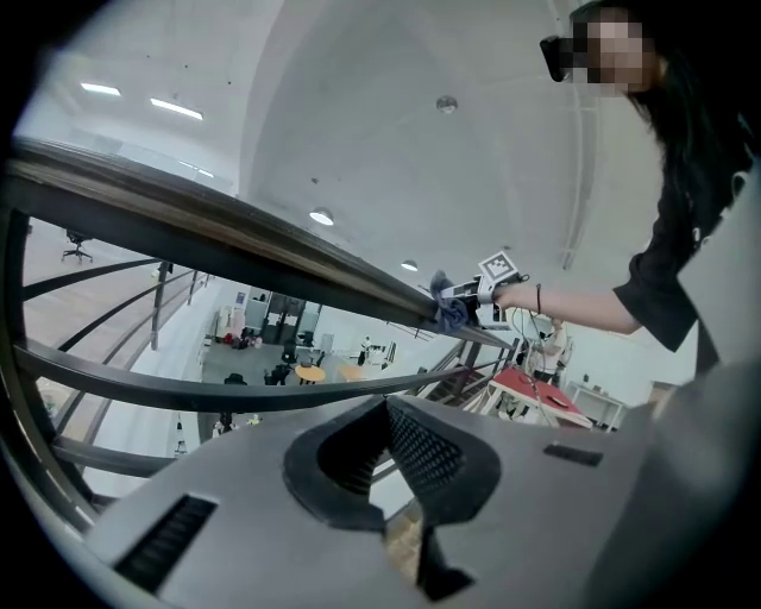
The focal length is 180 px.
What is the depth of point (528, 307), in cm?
33.8
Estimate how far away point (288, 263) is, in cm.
21.0
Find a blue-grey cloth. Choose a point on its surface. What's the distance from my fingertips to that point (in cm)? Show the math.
Where the fingertips would meet: pixel (396, 387), depth: about 11.0 cm
Blue-grey cloth: pixel (453, 312), depth: about 42.3 cm
Forward = object depth - fingertip depth = 42.3 - 11.0 = 31.3 cm
Right of the fingertips: about 16.3 cm
Down from the fingertips: about -3.4 cm
Straight-line distance = sqrt(forward^2 + right^2 + down^2) = sqrt(31.3^2 + 16.3^2 + (-3.4)^2) = 35.5 cm
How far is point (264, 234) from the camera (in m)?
0.180
